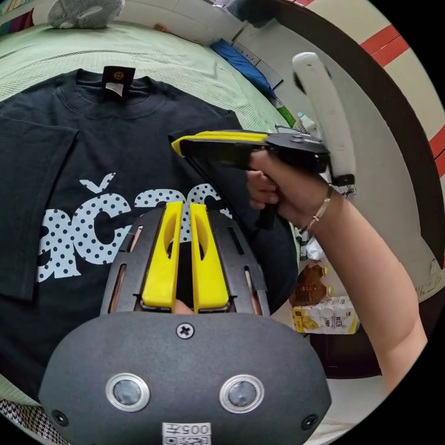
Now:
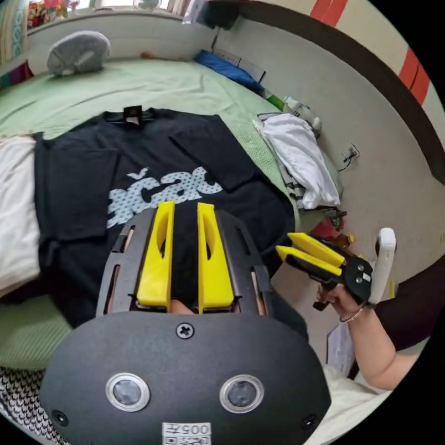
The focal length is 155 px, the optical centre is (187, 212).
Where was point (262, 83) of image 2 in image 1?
[276, 91]
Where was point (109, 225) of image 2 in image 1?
[40, 277]
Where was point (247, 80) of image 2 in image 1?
[262, 83]
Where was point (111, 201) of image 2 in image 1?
[45, 231]
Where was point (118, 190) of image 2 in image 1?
[57, 212]
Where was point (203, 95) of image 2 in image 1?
[216, 83]
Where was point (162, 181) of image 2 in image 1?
[136, 202]
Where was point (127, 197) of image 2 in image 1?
[72, 227]
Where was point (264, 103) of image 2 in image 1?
[275, 112]
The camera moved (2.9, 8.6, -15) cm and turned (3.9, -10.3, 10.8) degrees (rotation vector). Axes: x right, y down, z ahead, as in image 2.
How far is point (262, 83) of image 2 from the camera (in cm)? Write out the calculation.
In image 1: (276, 91)
Lens distortion: too large to triangulate
Depth by eye ≈ 106.0 cm
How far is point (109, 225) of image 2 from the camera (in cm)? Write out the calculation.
In image 1: (40, 277)
Lens distortion: too large to triangulate
Depth by eye ≈ 29.2 cm
